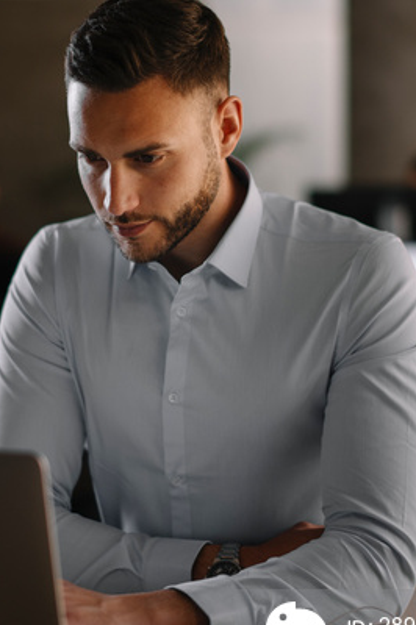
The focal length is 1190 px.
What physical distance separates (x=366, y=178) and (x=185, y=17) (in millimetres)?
4946

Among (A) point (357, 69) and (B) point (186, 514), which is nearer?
(B) point (186, 514)

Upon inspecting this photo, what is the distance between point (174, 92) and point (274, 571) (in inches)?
23.1

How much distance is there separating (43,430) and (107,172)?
0.35 meters

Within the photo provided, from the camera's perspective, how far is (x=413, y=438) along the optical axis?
4.58 feet

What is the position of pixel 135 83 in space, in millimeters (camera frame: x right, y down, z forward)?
(-88, -279, 1432)

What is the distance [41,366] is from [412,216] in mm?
3075

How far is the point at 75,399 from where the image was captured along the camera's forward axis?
161cm

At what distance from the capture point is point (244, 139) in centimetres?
874

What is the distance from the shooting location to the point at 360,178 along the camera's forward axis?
20.9 ft

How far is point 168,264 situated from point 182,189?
18 centimetres

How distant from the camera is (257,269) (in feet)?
5.20

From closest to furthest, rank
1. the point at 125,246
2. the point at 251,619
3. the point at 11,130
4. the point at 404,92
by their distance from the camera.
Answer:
the point at 251,619
the point at 125,246
the point at 404,92
the point at 11,130

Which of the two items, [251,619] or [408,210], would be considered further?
[408,210]

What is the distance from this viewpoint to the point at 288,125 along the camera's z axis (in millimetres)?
9330

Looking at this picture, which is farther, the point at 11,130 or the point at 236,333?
the point at 11,130

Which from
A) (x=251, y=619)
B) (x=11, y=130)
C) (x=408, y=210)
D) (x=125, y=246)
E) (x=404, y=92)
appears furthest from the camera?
(x=11, y=130)

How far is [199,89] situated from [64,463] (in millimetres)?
520

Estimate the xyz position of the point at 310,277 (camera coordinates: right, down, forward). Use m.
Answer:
(0.13, -0.05, 1.55)

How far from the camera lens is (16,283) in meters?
1.68

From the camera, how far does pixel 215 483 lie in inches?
60.1

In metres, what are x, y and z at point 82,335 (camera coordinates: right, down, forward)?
(-0.17, 0.03, 1.59)

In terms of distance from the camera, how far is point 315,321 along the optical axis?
1.52 m
